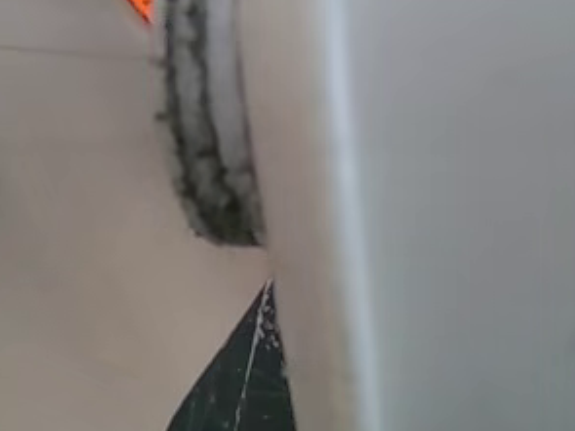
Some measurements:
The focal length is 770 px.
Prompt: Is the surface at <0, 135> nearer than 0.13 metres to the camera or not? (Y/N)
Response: N

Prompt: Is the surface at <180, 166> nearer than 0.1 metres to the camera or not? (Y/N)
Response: Y

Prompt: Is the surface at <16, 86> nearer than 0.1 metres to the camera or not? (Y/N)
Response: N

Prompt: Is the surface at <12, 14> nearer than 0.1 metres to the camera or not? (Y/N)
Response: N

